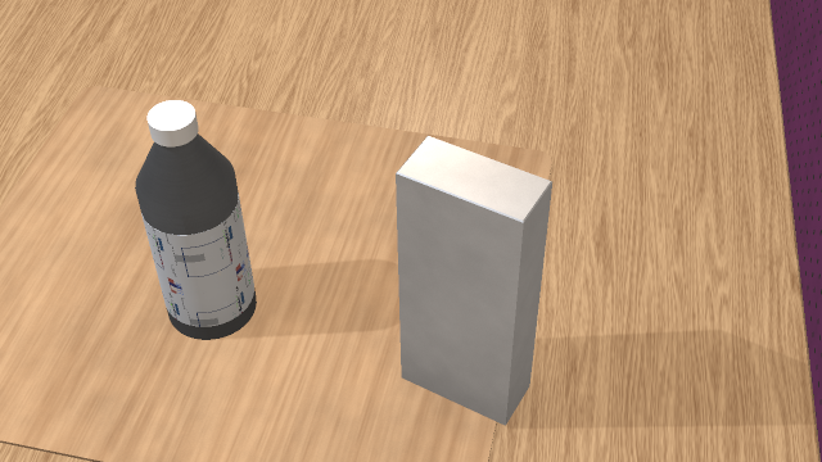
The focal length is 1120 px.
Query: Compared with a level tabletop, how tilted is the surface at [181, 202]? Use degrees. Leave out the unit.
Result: 62
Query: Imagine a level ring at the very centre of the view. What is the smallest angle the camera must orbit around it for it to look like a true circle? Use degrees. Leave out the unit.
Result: 44
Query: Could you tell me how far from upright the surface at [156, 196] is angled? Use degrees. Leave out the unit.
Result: 29
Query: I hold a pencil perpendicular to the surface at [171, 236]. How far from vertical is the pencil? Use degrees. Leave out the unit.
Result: 90
